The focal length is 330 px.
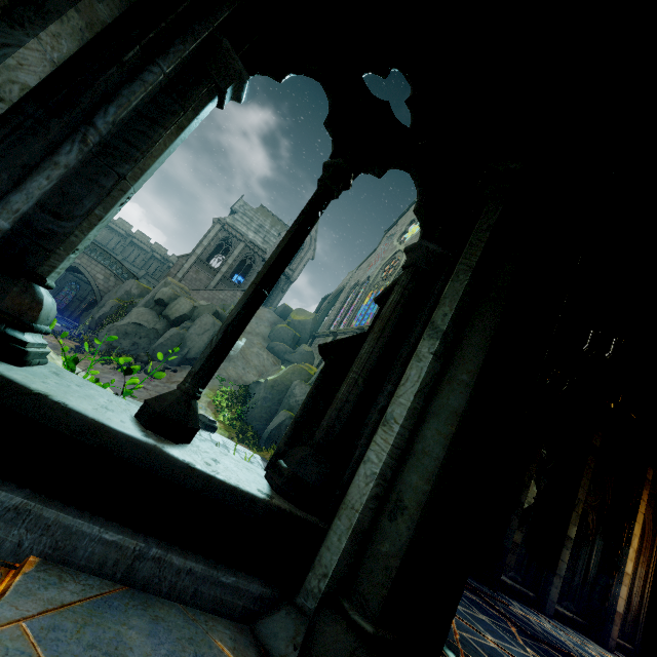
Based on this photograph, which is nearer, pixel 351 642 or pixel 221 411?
pixel 351 642

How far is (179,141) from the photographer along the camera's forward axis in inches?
81.8

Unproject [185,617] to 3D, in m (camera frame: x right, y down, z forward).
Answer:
(-0.63, 1.26, 1.44)

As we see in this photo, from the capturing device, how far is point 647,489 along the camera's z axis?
9.83 metres

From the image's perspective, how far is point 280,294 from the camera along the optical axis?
41.3 meters

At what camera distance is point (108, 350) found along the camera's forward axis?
20.2 metres

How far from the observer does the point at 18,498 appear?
53.3 inches

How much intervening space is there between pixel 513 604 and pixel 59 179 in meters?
10.2

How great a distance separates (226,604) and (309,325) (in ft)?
110

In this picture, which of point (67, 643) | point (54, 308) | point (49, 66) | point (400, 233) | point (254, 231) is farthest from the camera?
point (254, 231)

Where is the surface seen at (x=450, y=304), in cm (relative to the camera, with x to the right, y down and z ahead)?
(81, -16, 218)

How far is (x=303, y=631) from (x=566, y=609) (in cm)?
1181

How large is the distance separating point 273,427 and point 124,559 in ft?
50.1

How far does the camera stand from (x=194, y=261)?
37125 millimetres

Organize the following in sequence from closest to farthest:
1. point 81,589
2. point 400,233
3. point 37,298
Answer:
point 81,589, point 37,298, point 400,233

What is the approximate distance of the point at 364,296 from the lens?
31.5 m

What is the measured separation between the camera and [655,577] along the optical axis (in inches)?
202

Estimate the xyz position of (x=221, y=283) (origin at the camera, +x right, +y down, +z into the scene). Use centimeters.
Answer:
(-1256, -523, 3847)

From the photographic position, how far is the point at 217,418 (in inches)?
685

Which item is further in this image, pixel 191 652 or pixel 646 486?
pixel 646 486

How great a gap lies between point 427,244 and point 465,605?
17.3 ft

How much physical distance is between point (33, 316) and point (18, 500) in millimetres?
831

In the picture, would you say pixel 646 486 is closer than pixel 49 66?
No
